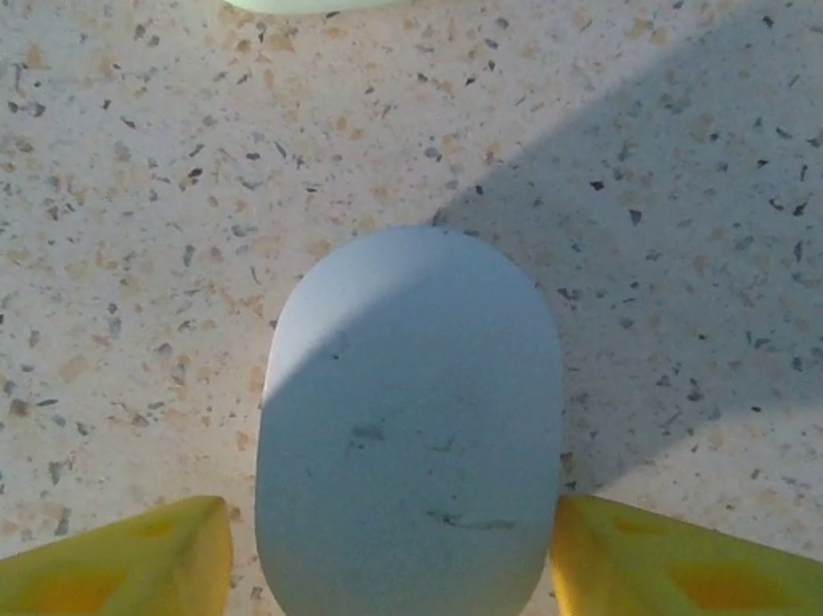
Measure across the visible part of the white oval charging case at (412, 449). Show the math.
Physical size ~ 3.9 cm
Edges: (260, 441), (557, 457)
Size in the image = sqrt((557 - 260)**2 + (457 - 441)**2) = 297 px
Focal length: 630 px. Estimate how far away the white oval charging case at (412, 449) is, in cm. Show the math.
Depth = focal length * physical size / size in the image = 630 * 3.9 / 297 = 8.3 cm
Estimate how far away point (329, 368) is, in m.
0.08
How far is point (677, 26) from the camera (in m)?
0.11
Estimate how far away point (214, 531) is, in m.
0.08
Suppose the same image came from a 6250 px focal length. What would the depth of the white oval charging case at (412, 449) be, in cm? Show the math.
Depth = focal length * physical size / size in the image = 6250 * 3.9 / 297 = 82.1 cm
